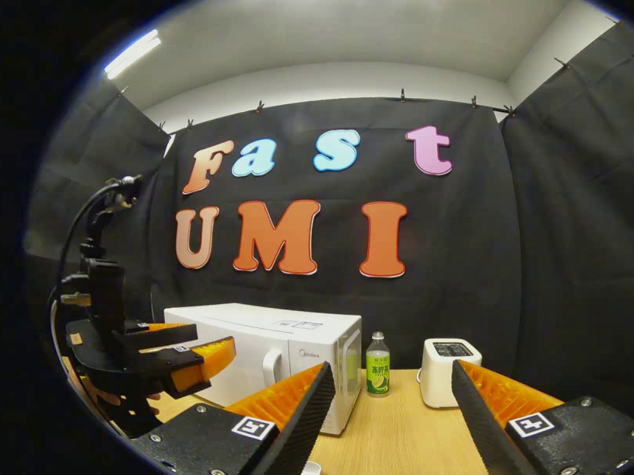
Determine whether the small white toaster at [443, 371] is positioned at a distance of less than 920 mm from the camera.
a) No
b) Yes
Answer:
b
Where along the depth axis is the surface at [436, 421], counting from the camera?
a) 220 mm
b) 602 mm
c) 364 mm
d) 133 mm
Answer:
c
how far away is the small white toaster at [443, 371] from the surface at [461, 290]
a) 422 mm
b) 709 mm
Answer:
a
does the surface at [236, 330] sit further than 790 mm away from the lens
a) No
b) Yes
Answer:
a
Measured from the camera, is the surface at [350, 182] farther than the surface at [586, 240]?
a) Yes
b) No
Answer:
a
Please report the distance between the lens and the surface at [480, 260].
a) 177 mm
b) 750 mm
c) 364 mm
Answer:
b
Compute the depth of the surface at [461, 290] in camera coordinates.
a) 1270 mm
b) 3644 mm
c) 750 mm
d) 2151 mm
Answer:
c
